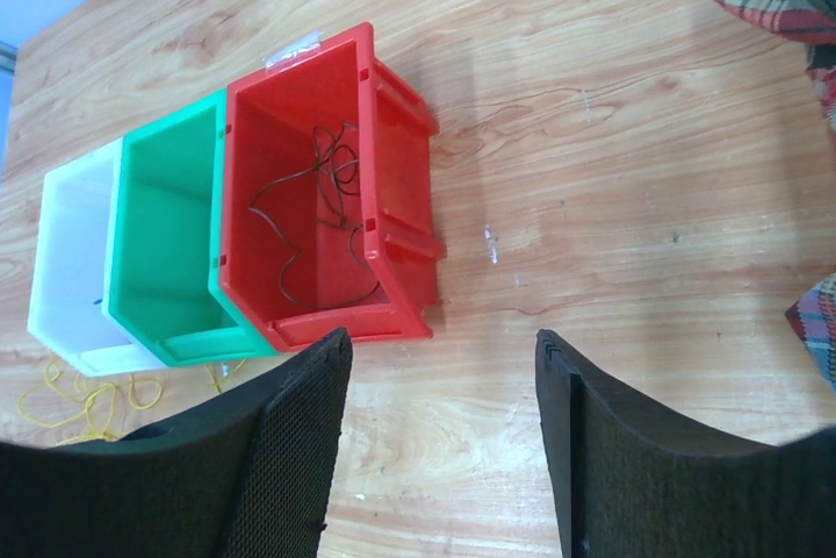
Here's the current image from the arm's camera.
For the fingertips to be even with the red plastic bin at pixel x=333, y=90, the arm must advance 22.8 centimeters.
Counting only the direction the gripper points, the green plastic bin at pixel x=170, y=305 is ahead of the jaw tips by 15.3 centimeters.
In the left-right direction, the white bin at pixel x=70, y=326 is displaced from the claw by 34.0 centimeters to the left.
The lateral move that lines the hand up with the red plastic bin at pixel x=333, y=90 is 8.2 centimeters to the left.
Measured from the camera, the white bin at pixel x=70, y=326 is 43.3 centimeters away.
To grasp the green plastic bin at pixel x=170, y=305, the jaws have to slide left.
